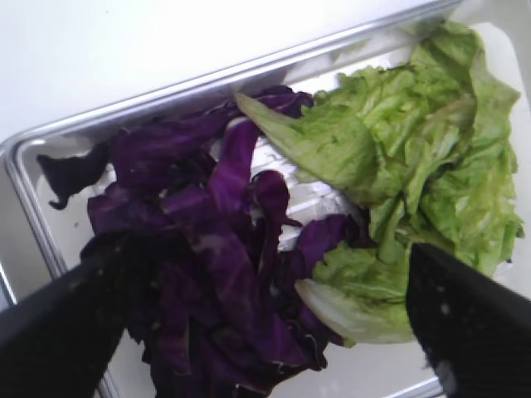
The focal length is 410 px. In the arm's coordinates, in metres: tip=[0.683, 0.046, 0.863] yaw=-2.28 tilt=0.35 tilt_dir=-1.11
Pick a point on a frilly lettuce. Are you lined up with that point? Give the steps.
Frilly lettuce: at (416, 173)
Where the gripper would land: (251, 242)
Error right in the picture ≈ 0.065 m
Error up in the picture ≈ 0.028 m
Picture right, in the arm's axes = (cos(yaw), sin(yaw)) = (cos(-2.28), sin(-2.28)) = (-0.651, -0.759)
Picture up, in the arm's axes = (-sin(yaw), cos(yaw)) = (0.759, -0.651)
Move = error right × picture right + error up × picture up = 0.065 × (-0.651, -0.759) + 0.028 × (0.759, -0.651) = (-0.021, -0.068) m
Goal = tip + move = (0.683, 0.046) + (-0.021, -0.068) = (0.662, -0.022) m
Length of the move = √((-0.021)² + (-0.068)²) = 0.071 m
Lined up (within 0.02 m)? 0.071 ≥ 0.02, so no
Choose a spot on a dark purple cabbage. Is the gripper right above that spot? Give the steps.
Dark purple cabbage: at (207, 273)
Where the gripper would land: (251, 242)
Error right in the picture ≈ -0.018 m
Error up in the picture ≈ -0.009 m
Picture right, in the arm's axes = (cos(yaw), sin(yaw)) = (cos(-2.28), sin(-2.28)) = (-0.651, -0.759)
Picture up, in the arm's axes = (-sin(yaw), cos(yaw)) = (0.759, -0.651)
Move = error right × picture right + error up × picture up = -0.018 × (-0.651, -0.759) + (-0.009) × (0.759, -0.651) = (0.005, 0.020) m
Goal = tip + move = (0.683, 0.046) + (0.005, 0.020) = (0.688, 0.066) m
Length of the move = √(0.005² + 0.020²) = 0.021 m
Lined up (within 0.02 m)? 0.021 ≥ 0.02, so no
